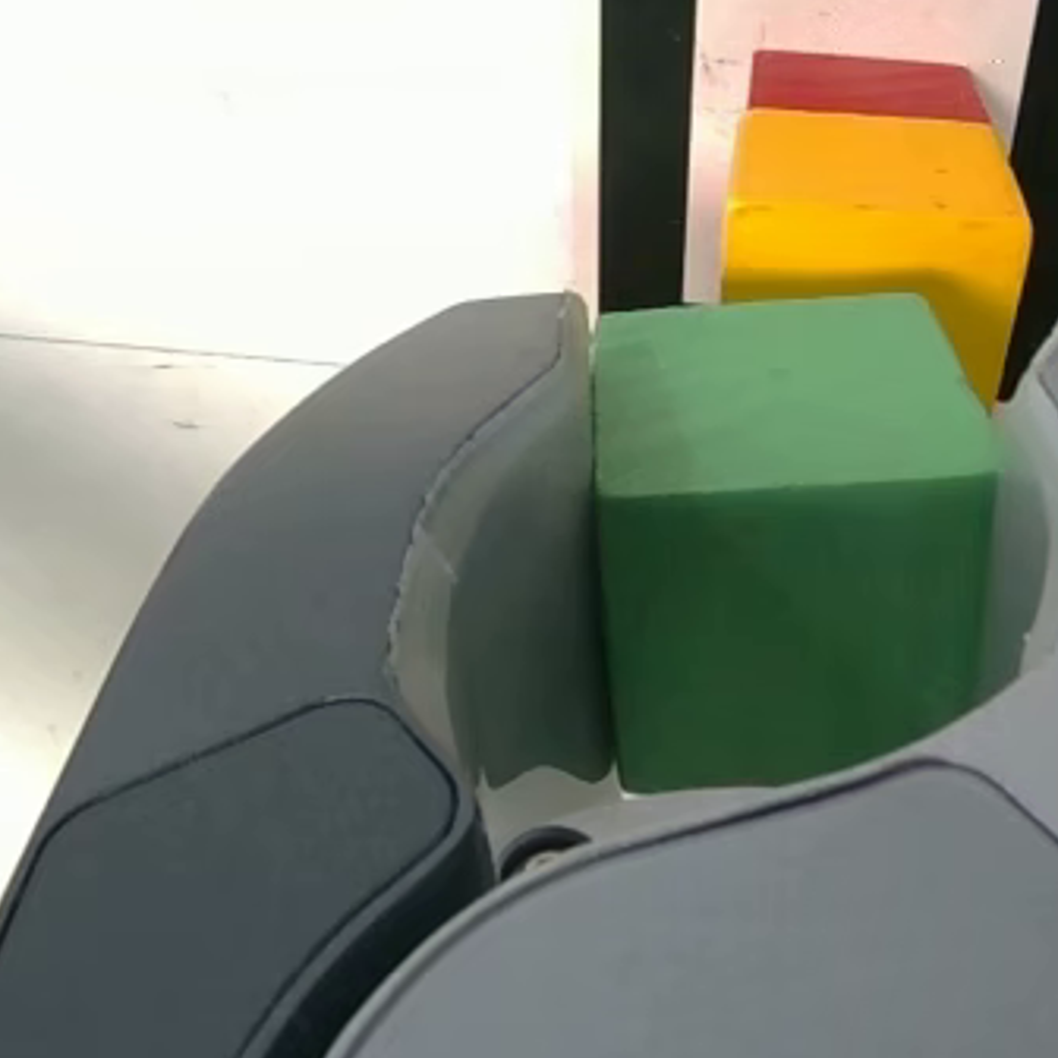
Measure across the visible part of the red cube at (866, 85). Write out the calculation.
True size ≈ 4.0 cm
Opposite edges: (752, 78), (984, 94)
Size in the image = √((984 − 752)² + (94 − 78)²) = 233 px
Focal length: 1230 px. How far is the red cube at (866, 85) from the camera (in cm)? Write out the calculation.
Depth = focal length × true size ÷ size in the image = 1230 × 4.0 ÷ 233 = 21.1 cm
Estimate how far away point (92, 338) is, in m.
0.289
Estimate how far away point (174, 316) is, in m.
0.282
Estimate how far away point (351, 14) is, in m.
0.239
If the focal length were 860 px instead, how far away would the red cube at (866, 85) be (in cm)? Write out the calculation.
Depth = focal length × true size ÷ size in the image = 860 × 4.0 ÷ 233 = 14.8 cm
